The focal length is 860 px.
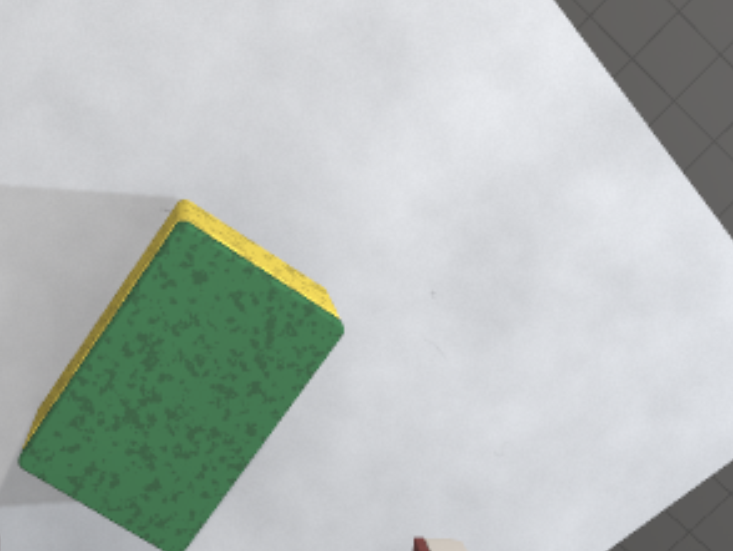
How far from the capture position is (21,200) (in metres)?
0.27

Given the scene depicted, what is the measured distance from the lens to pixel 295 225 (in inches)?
11.39

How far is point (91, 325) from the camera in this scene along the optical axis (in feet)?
0.94

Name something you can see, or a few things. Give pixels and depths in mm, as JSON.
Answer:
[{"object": "sponge", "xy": [180, 380], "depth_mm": 259}]

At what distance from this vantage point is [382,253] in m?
0.30

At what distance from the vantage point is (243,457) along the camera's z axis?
0.27m
